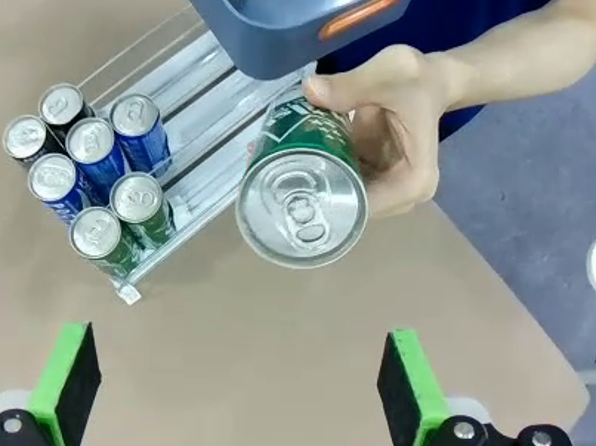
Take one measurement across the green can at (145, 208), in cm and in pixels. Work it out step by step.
Physical span ≈ 4.8 cm
Edge pixels: (128, 225), (163, 192)
Apparent span = sqrt((163 - 128)^2 + (225 - 192)^2) = 48 px
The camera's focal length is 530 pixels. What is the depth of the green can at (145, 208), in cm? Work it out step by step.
Distance = focal length * physical span / apparent span = 530 * 4.8 / 48 = 53.0 cm
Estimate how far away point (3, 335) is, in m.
0.613
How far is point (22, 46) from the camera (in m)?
0.739
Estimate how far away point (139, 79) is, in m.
0.713
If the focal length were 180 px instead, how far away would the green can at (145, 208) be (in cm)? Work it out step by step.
Distance = focal length * physical span / apparent span = 180 * 4.8 / 48 = 18.0 cm
